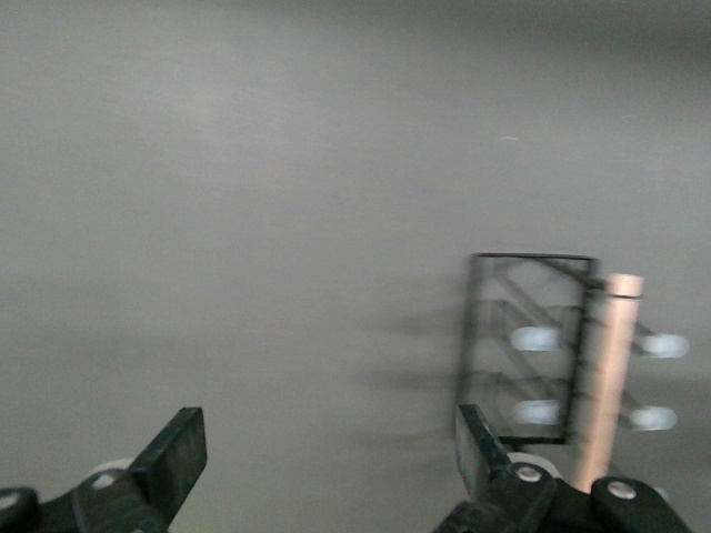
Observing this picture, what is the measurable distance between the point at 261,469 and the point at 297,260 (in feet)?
0.880

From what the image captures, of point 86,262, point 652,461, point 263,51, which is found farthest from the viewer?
point 652,461

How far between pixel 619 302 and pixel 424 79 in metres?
0.298

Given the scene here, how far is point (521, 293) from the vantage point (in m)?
0.493

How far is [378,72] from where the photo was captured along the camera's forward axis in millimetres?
455

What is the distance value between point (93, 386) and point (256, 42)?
1.455 ft

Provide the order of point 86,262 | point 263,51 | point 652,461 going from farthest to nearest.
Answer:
point 652,461 > point 86,262 > point 263,51

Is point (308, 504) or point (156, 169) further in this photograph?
point (308, 504)

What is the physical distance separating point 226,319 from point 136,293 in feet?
0.357

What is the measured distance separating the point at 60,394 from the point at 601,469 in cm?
58.2

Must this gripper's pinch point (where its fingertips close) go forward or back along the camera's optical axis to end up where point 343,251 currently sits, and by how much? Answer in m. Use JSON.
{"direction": "forward", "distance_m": 0.323}

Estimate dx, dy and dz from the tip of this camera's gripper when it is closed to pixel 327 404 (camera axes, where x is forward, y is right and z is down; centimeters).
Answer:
(35.5, -2.8, 9.9)

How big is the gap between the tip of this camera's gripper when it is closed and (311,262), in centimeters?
33.7

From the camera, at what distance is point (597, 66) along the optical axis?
0.451 meters

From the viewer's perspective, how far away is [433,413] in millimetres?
519

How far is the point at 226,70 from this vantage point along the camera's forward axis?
1.499ft

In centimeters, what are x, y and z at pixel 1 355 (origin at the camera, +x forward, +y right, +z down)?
(51.5, -43.1, 10.2)

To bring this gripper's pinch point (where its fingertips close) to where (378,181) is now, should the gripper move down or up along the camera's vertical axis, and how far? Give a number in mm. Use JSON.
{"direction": "up", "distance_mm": 161}

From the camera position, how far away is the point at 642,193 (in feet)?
1.550

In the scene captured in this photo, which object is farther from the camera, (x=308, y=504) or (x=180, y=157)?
(x=308, y=504)

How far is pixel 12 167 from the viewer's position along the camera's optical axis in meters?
0.477

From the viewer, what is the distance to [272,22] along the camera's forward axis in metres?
0.449

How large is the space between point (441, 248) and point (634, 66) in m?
0.278

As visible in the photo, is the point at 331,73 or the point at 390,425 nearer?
the point at 331,73

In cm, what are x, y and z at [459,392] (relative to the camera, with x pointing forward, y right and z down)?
(51.4, 12.0, 14.5)

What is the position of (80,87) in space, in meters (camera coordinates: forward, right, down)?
(0.462, -0.301, -0.199)

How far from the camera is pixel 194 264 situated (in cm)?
49.2
